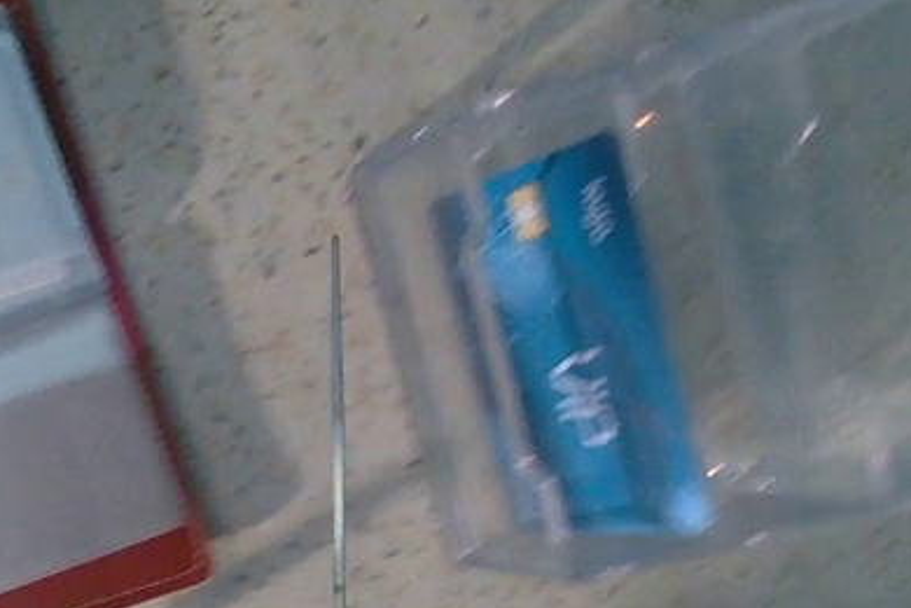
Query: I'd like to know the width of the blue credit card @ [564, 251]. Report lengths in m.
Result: 0.03 metres
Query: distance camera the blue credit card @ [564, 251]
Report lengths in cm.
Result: 19 centimetres
